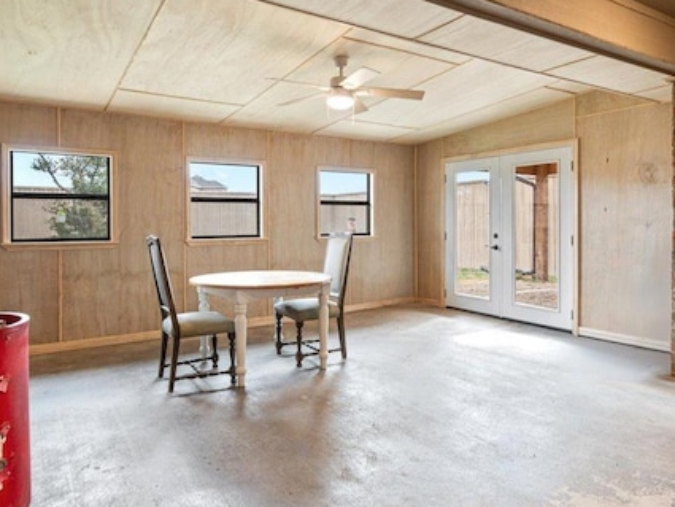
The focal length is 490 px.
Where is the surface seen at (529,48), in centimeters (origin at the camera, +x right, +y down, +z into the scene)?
(123, -132, 315)

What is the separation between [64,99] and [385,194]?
13.7 ft

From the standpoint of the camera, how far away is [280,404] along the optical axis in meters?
3.27

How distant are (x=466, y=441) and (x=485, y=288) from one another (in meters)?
3.77

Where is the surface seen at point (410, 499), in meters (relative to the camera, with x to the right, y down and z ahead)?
(0.31, 1.07, 2.19)

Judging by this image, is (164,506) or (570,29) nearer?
(164,506)

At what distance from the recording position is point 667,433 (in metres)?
2.92

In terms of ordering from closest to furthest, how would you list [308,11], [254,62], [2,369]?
[2,369], [308,11], [254,62]

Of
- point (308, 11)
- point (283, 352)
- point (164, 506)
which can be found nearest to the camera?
point (164, 506)

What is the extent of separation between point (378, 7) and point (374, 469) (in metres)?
2.33

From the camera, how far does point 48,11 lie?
2.67 m

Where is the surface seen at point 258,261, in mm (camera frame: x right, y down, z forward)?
(-957, 88, 5772)

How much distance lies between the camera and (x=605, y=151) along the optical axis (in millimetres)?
5017

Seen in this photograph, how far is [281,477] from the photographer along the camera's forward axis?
2356mm

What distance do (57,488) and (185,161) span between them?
363cm

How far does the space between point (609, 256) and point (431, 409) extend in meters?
2.94

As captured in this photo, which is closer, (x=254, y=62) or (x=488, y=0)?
(x=488, y=0)

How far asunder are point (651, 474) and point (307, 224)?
4.37m

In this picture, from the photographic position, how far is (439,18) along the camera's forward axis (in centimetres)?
264

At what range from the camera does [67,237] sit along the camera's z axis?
182 inches

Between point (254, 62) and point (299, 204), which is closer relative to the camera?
point (254, 62)

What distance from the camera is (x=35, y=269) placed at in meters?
4.43

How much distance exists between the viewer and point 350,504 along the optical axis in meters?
2.14
